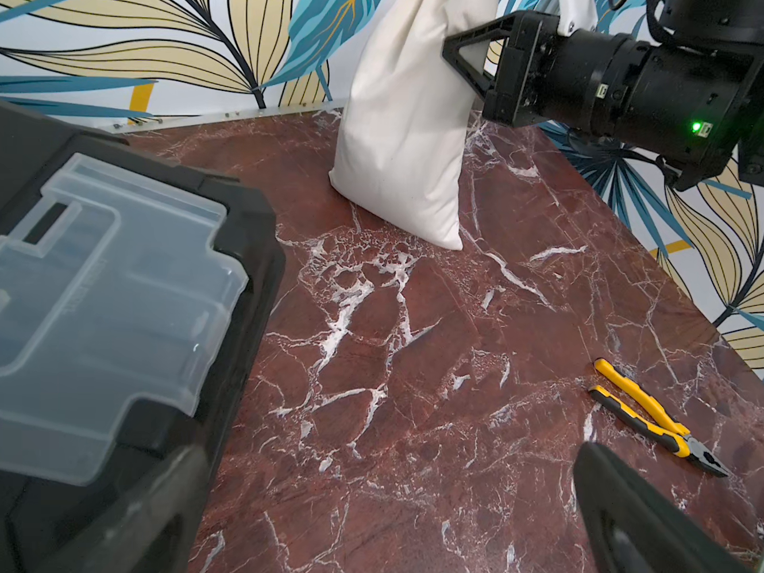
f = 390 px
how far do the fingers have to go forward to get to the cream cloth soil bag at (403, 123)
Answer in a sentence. For the fingertips to be even with the cream cloth soil bag at (403, 123), the arm must advance 32.4 cm.
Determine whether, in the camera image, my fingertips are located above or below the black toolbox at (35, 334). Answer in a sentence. In the camera image, the fingertips are below the black toolbox at (35, 334).
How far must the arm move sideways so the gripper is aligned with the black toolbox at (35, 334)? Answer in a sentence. Laterally, the black toolbox at (35, 334) lies away from the gripper tips by 14.1 cm left.
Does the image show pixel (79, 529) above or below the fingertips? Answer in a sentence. Pixel (79, 529) appears below the fingertips in the image.
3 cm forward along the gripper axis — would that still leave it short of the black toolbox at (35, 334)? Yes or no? yes
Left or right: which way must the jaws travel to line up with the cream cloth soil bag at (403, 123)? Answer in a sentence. Relative to the gripper, the cream cloth soil bag at (403, 123) is on the right.
